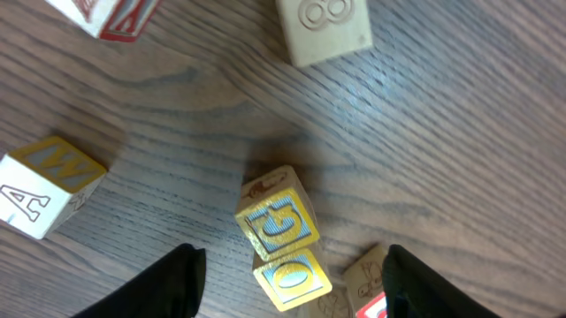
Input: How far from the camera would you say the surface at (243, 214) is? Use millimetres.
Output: 126mm
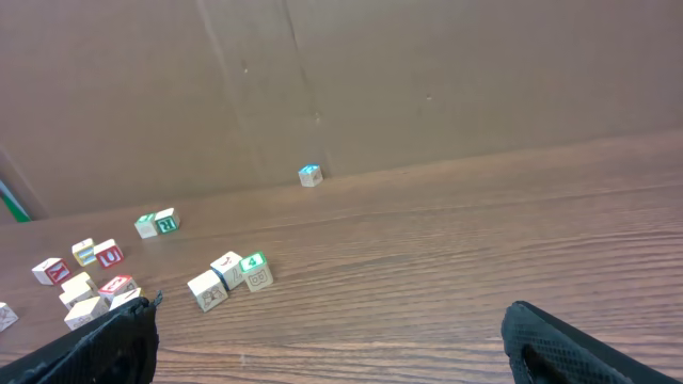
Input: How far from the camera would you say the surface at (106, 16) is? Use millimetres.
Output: 597mm
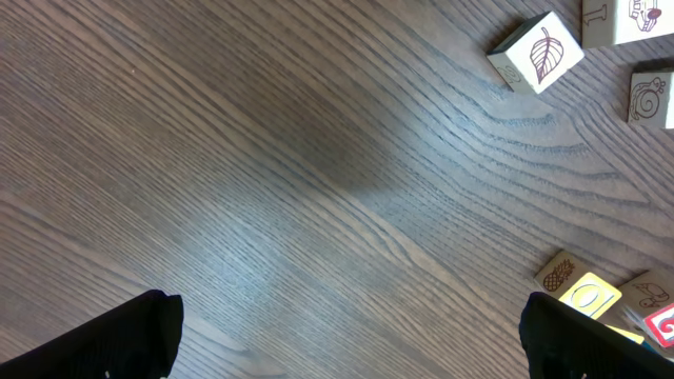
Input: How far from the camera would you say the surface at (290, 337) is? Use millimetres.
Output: 279mm
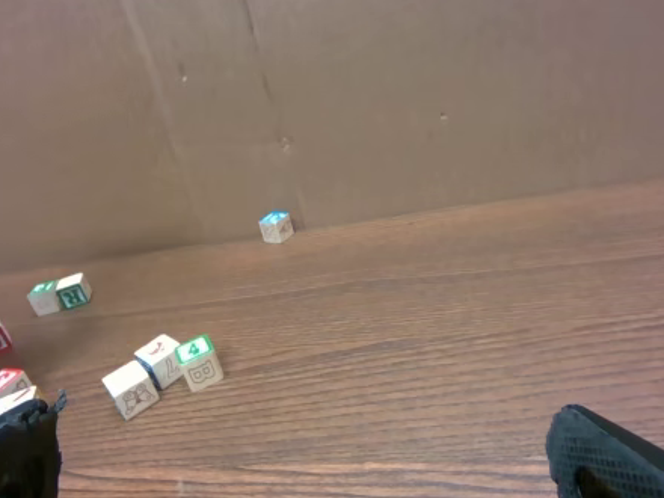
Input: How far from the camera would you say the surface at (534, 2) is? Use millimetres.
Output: 498mm
